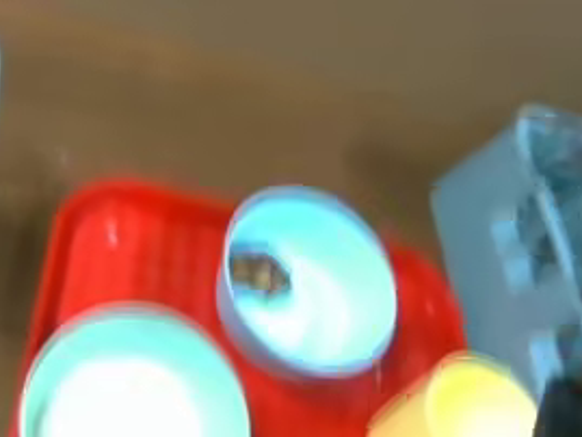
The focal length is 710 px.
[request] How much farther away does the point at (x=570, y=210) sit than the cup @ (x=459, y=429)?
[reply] 21.5 cm.
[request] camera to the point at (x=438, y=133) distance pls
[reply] 66.4 cm.
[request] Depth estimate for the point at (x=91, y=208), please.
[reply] 45.5 cm.
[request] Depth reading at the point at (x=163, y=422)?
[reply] 40.8 cm.
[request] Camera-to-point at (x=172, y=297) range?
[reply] 45.3 cm.
